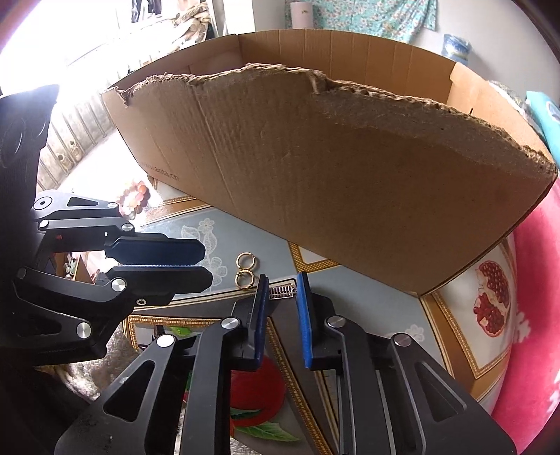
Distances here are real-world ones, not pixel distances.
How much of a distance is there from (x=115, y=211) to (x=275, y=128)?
11.7cm

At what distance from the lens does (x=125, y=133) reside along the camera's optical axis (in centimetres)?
14.3

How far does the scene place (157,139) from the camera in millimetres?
123

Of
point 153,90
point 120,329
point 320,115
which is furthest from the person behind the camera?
point 120,329

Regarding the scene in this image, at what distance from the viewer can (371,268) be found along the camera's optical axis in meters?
0.12

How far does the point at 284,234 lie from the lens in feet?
0.46

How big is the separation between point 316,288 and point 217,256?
0.07 meters

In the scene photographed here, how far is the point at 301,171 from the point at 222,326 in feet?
0.23

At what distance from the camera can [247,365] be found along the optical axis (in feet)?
0.22

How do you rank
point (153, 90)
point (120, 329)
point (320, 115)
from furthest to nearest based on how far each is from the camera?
point (120, 329), point (153, 90), point (320, 115)

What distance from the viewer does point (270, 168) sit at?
9.3 cm

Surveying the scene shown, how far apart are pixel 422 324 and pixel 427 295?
0.02 meters

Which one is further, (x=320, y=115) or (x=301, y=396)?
(x=301, y=396)

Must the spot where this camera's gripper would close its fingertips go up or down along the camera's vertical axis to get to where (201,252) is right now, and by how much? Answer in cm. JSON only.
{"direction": "up", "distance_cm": 2.4}

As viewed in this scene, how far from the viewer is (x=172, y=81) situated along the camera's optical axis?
71 mm

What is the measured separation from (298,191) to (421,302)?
10.5cm

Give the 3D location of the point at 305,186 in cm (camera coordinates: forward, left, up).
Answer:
(9.1, -0.8, 1.9)

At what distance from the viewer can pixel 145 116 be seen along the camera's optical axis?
0.10 m

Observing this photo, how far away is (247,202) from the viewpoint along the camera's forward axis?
0.426 ft

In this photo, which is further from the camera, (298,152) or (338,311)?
(338,311)

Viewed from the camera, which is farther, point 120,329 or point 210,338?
point 120,329

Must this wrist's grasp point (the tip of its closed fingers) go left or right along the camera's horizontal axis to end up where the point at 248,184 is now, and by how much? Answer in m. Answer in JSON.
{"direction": "left", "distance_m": 0.021}

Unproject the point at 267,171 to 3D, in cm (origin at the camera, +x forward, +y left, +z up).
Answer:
(9.6, 0.9, 2.7)

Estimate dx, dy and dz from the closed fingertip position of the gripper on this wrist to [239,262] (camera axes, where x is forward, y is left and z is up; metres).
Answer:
(0.010, 0.032, 0.015)

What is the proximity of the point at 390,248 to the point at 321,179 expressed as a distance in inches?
1.84

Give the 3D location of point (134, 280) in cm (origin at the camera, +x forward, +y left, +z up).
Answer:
(8.1, 7.1, -2.3)

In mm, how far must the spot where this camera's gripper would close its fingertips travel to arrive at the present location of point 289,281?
6
